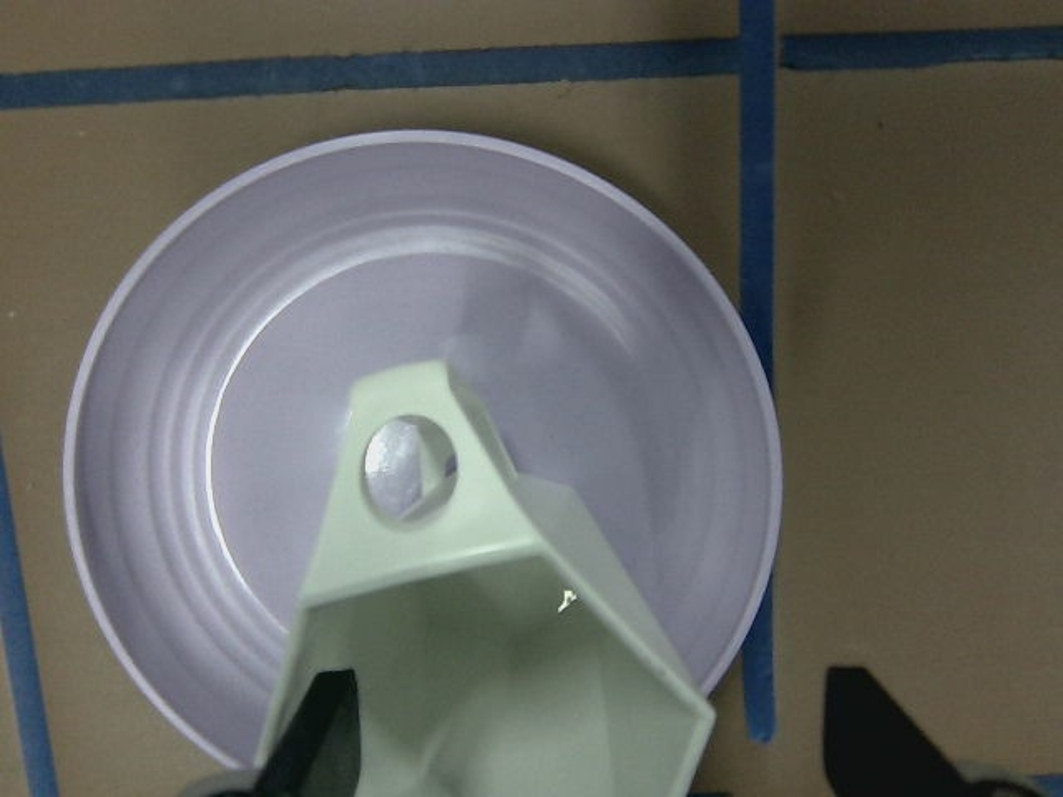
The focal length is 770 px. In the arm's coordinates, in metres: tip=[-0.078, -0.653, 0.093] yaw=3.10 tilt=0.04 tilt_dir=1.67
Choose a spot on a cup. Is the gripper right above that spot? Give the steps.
Cup: pixel (497, 664)
Going straight down, the gripper lands at: (576, 562)
Gap right in the picture: about -0.024 m
Gap up in the picture: about -0.027 m
Picture right, in the arm's axes = (cos(yaw), sin(yaw)) = (cos(3.10), sin(3.10)) = (-0.999, 0.042)
Picture up, in the arm's axes = (-sin(yaw), cos(yaw)) = (-0.042, -0.999)
Move = gap right * picture right + gap up * picture up = -0.024 * (-0.999, 0.042) + (-0.027) * (-0.042, -0.999) = (0.025, 0.026) m
Goal = tip + move = (-0.078, -0.653) + (0.025, 0.026) = (-0.053, -0.627) m
Length of the move = sqrt(0.025^2 + 0.026^2) = 0.036 m
Lined up (within 0.02 m)? 0.036 >= 0.02, so no
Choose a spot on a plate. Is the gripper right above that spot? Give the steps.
Plate: pixel (201, 498)
Going straight down, the gripper lands at: (576, 562)
Gap right in the picture: about -0.113 m
Gap up in the picture: about 0.018 m
Picture right, in the arm's axes = (cos(yaw), sin(yaw)) = (cos(3.10), sin(3.10)) = (-0.999, 0.042)
Picture up, in the arm's axes = (-sin(yaw), cos(yaw)) = (-0.042, -0.999)
Move = gap right * picture right + gap up * picture up = -0.113 * (-0.999, 0.042) + 0.018 * (-0.042, -0.999) = (0.112, -0.023) m
Goal = tip + move = (-0.078, -0.653) + (0.112, -0.023) = (0.034, -0.676) m
Length of the move = sqrt(0.112^2 + (-0.023)^2) = 0.114 m
Lined up (within 0.02 m)? 0.114 >= 0.02, so no
